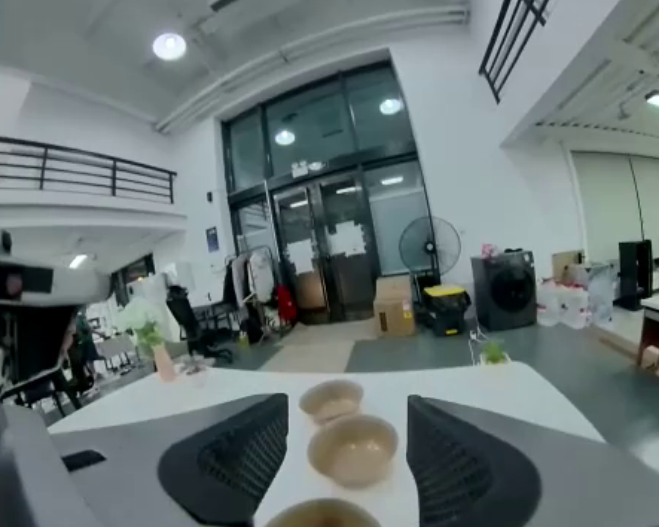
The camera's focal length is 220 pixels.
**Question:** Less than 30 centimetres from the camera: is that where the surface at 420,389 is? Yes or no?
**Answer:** no

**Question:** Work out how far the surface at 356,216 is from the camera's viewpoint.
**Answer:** roughly 404 centimetres

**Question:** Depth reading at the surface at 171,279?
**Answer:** roughly 465 centimetres

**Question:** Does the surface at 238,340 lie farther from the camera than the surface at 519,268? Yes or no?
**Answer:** yes

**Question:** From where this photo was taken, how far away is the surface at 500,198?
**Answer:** roughly 300 centimetres

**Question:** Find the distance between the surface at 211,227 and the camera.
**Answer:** roughly 469 centimetres

